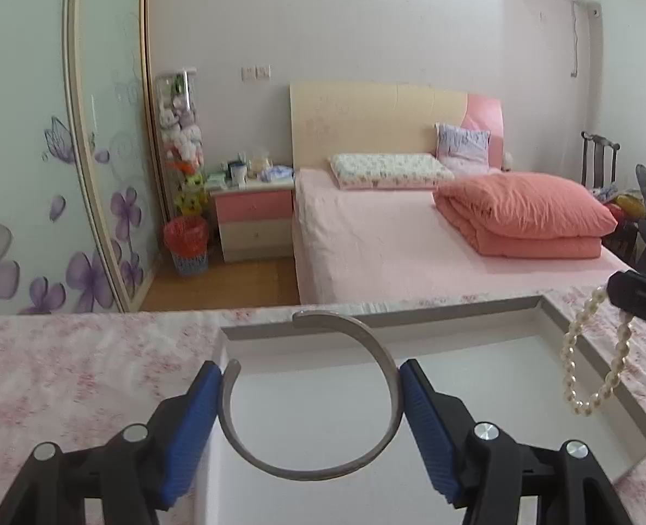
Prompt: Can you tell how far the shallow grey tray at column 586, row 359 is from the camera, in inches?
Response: About 9.0 in

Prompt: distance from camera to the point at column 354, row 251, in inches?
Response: About 44.4 in

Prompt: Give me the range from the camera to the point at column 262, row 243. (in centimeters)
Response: About 193.0 cm

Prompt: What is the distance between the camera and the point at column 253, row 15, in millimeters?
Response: About 1613 mm

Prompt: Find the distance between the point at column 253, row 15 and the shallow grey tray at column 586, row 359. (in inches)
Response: About 87.4 in

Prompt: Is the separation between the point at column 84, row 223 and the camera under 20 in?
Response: Nope

